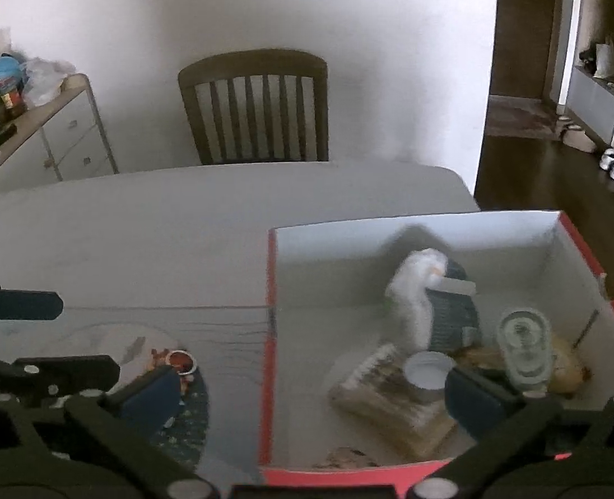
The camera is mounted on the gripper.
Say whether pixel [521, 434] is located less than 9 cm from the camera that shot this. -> Yes.
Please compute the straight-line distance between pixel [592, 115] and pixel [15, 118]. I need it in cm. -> Approx. 302.6 cm.
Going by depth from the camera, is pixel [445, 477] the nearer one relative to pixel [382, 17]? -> Yes.
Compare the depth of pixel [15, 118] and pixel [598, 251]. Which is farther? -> Pixel [598, 251].
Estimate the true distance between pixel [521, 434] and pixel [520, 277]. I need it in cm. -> Approx. 38.3 cm.
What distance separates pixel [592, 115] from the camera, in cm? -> Approx. 215.9 cm.
